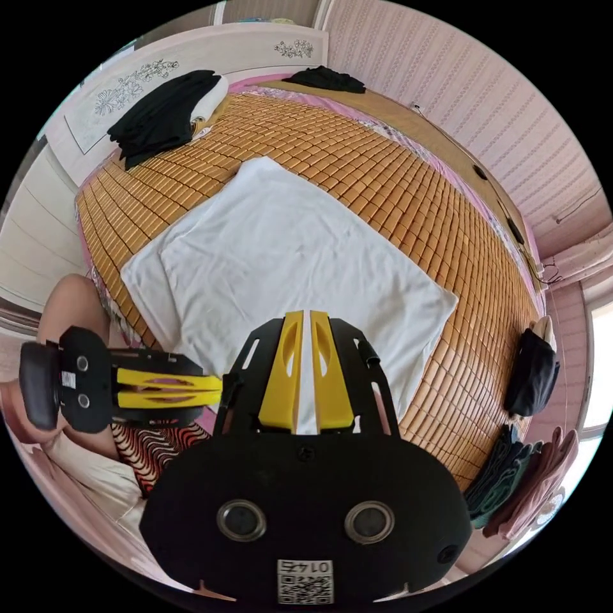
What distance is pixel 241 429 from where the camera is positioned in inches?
2.12

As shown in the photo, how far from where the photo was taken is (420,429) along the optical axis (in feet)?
0.813

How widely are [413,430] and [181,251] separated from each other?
499mm

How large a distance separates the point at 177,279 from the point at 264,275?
13.8 cm

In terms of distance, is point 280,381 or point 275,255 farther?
point 275,255

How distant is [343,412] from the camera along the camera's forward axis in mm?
60

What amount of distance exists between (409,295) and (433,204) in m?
0.329

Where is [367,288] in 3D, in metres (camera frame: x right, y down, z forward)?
(0.092, -0.040, 0.269)

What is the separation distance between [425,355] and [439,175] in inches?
25.92

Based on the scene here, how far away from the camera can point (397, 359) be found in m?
0.250

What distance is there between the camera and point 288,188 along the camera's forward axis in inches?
11.45

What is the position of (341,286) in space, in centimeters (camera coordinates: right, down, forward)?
(4.9, -4.1, 26.3)

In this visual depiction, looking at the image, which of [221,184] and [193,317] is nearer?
[193,317]

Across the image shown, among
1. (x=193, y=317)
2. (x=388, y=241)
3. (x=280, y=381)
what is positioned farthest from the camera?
(x=388, y=241)

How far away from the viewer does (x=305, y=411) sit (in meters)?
0.222

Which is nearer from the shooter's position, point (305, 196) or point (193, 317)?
point (193, 317)

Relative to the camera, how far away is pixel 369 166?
35.8 centimetres

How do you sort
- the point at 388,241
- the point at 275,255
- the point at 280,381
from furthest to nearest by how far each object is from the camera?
the point at 388,241, the point at 275,255, the point at 280,381

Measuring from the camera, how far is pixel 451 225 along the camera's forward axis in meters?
0.361

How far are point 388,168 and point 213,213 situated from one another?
46.1cm

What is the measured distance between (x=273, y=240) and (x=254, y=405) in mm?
253

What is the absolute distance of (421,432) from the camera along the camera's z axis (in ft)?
0.811

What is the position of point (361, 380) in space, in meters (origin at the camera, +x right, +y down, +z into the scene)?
(0.023, 0.029, 0.072)
